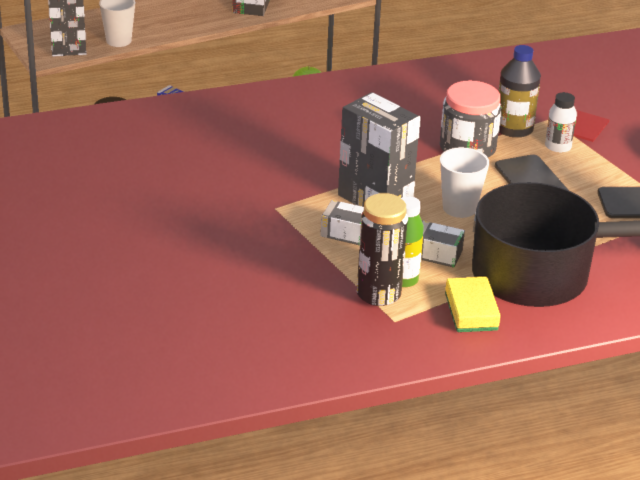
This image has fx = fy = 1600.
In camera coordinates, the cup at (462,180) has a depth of 2.32 m.
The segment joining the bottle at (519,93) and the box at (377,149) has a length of 0.33 m.
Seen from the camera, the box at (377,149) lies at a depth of 2.30 m.
